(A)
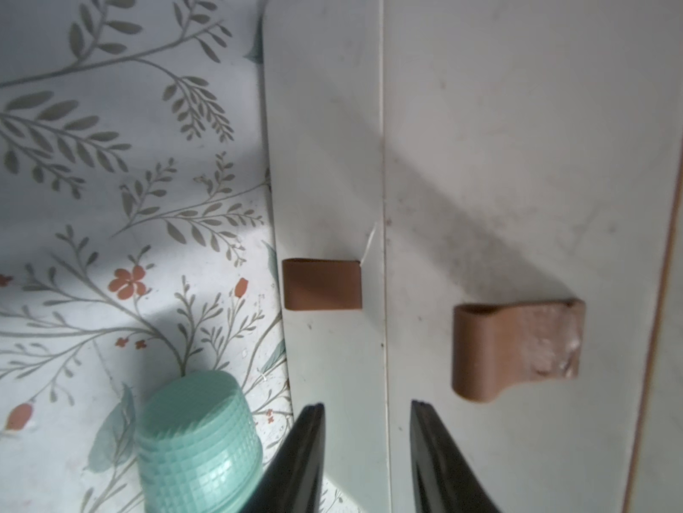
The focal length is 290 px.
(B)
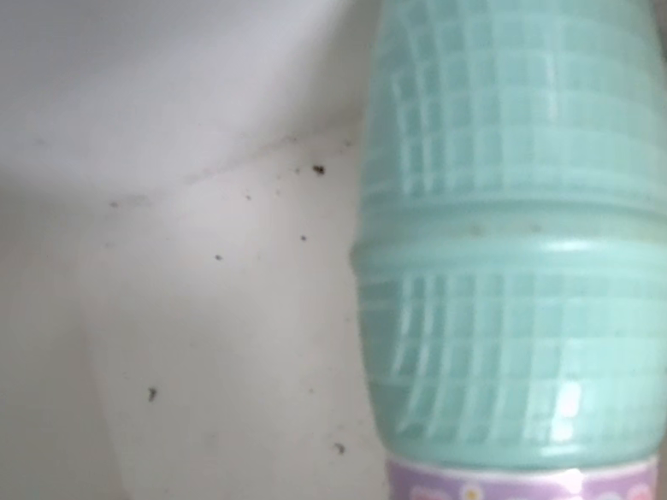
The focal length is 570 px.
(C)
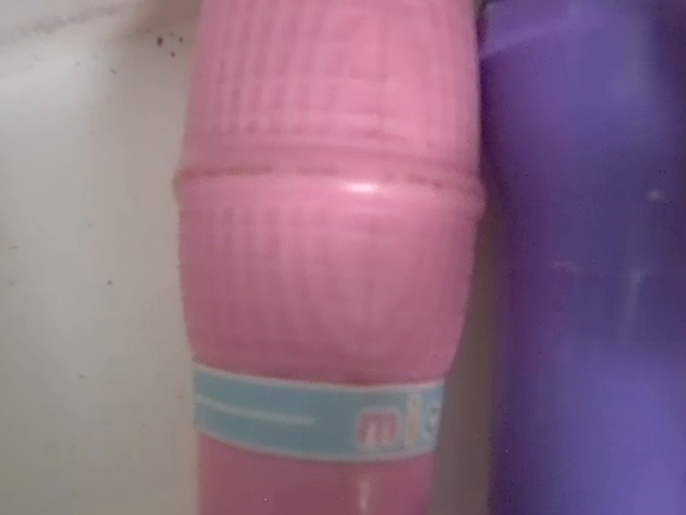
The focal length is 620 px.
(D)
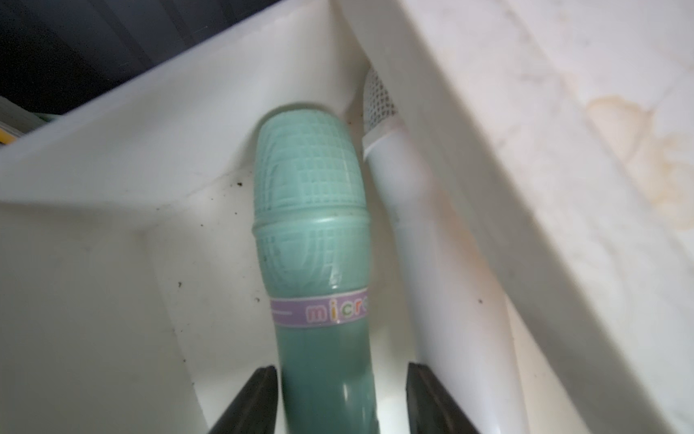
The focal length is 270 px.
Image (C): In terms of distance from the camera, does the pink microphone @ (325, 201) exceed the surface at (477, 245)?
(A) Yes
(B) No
B
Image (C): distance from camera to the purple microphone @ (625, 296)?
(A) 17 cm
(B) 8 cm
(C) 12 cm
B
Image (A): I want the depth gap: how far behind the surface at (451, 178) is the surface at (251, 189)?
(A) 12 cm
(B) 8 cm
B
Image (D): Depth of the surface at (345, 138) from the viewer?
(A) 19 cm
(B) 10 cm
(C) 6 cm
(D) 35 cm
B
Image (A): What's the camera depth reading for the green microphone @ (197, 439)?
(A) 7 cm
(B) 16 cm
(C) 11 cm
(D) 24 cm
C
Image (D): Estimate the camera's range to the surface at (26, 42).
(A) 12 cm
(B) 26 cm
B
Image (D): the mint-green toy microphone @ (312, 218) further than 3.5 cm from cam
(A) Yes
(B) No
A
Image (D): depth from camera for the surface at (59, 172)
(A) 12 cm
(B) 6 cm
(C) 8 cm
C
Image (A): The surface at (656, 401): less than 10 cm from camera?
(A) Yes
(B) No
A
